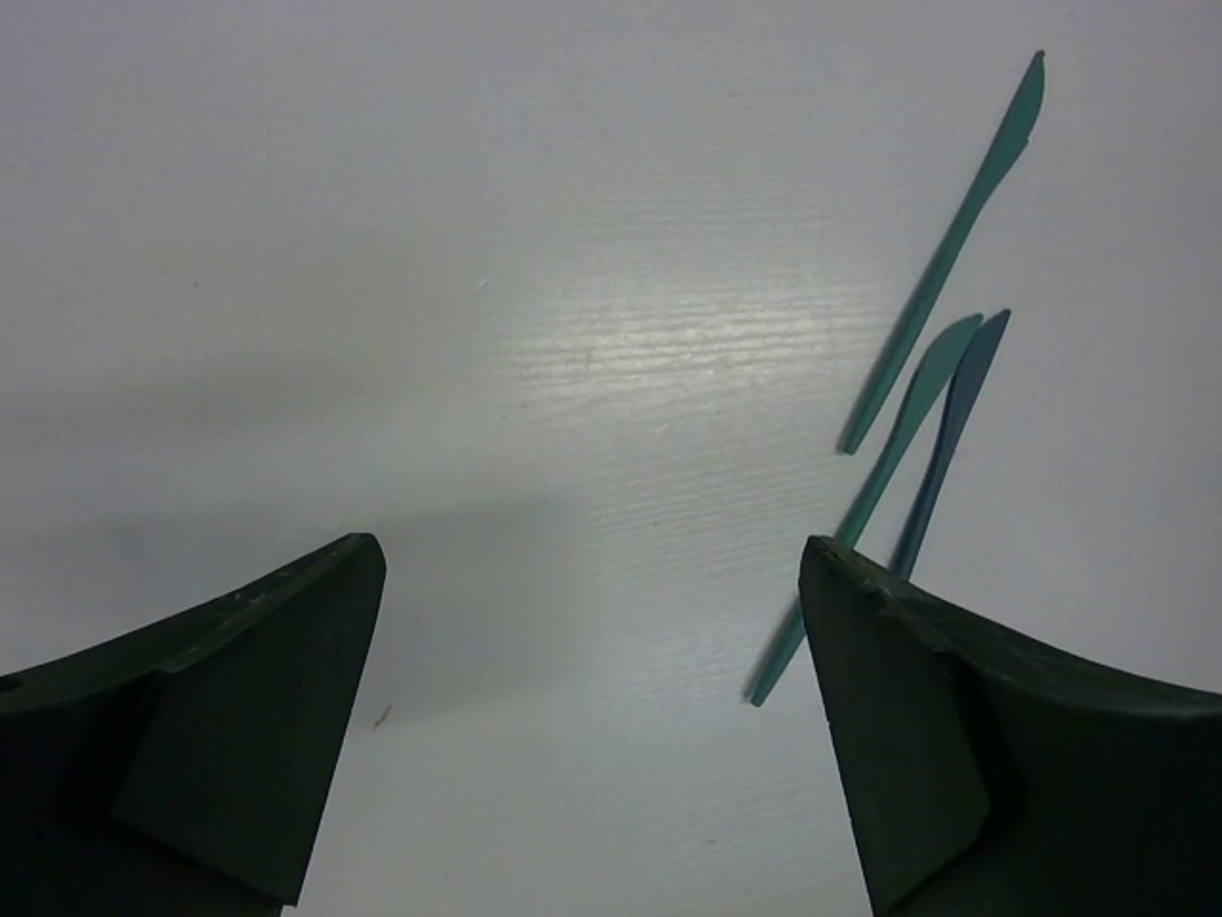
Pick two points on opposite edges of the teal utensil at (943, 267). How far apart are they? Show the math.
Real size ≈ 18.1 cm
Endpoints: (848, 453), (1044, 73)
Apparent size = √((1044 - 848)² + (453 - 73)²) = 428 px
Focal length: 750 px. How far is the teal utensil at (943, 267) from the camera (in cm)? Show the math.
Distance = focal length × real size / apparent size = 750 × 18.1 / 428 = 31.7 cm
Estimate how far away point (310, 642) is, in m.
0.116
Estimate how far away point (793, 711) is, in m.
0.311
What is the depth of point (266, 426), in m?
0.254
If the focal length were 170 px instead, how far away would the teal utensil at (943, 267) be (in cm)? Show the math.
Distance = focal length × real size / apparent size = 170 × 18.1 / 428 = 7.2 cm
